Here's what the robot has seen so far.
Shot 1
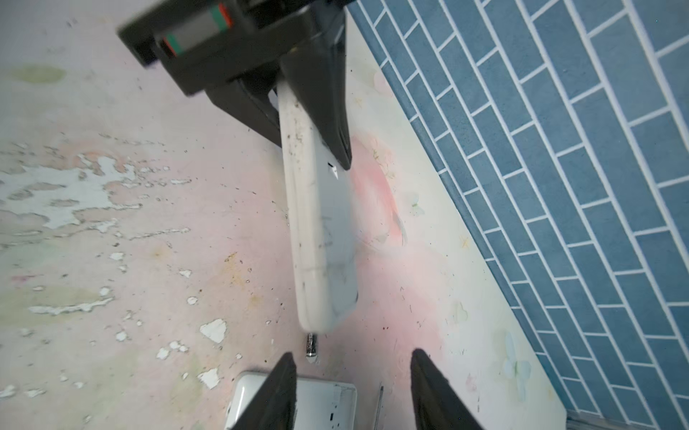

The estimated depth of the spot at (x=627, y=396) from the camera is 0.49 m.
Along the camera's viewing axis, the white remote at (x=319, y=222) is 0.12 m out.
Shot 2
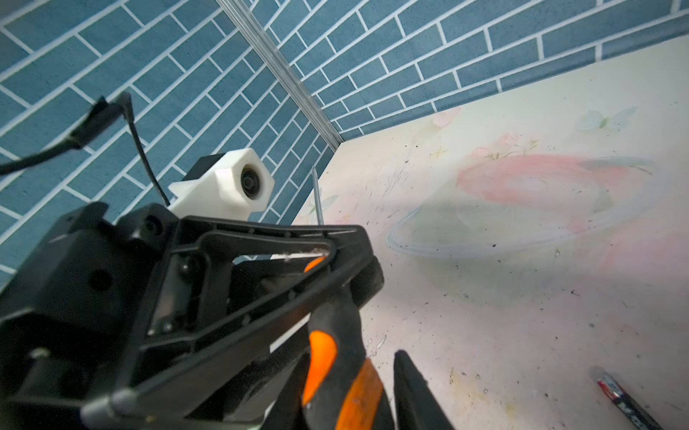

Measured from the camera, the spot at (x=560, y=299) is 0.21 m away.
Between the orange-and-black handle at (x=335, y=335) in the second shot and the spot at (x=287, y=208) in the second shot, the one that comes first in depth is the orange-and-black handle at (x=335, y=335) in the second shot.
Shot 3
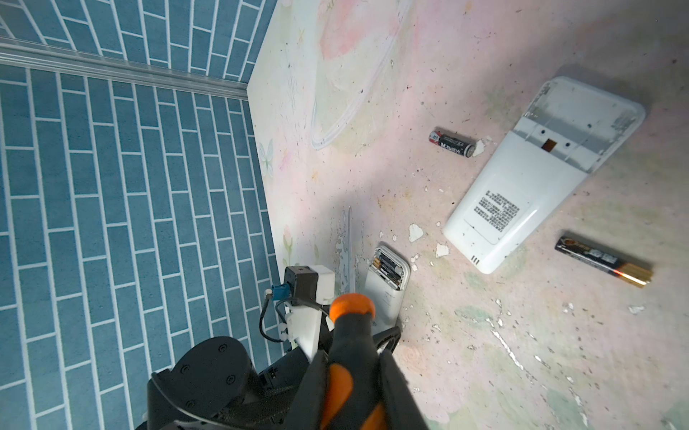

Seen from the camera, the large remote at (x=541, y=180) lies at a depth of 0.16 m.
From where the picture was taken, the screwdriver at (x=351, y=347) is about 0.08 m away.
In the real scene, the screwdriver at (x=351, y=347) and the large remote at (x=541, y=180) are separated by 0.16 m, point to point.
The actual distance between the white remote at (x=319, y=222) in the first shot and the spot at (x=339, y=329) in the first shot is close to 0.20 m.
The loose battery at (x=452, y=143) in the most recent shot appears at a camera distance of 0.21 m.
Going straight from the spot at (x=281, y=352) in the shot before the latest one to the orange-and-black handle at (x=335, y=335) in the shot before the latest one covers 0.03 m.
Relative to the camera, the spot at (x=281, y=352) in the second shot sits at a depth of 0.09 m.
